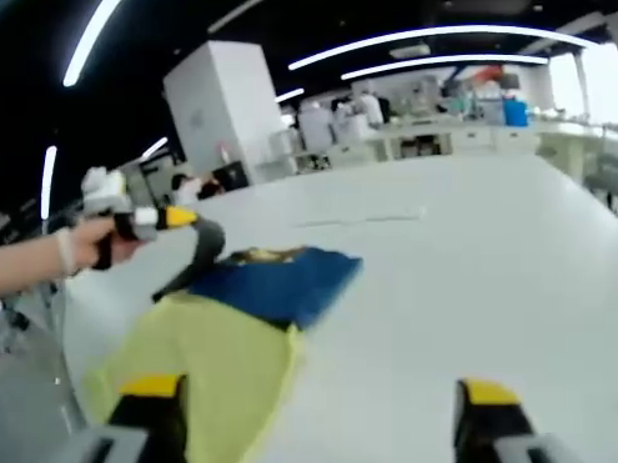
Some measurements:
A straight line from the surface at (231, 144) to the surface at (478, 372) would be 3.093 meters long.
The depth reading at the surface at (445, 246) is 0.350 meters.
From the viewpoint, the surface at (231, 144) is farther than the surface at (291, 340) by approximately 2.586 meters.
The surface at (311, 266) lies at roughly 0.402 meters from the camera.
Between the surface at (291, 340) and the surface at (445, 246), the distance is 0.255 meters.
